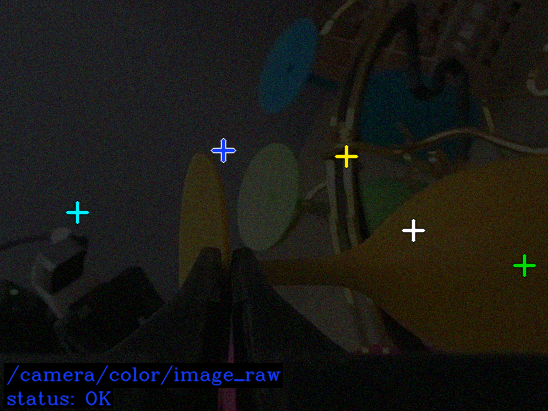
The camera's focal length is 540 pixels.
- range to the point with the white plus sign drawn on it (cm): 17.6
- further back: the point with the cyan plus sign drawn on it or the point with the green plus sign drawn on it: point with the cyan plus sign drawn on it
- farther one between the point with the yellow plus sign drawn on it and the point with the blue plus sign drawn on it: point with the blue plus sign drawn on it
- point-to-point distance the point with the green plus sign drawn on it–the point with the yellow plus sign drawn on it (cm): 12.4
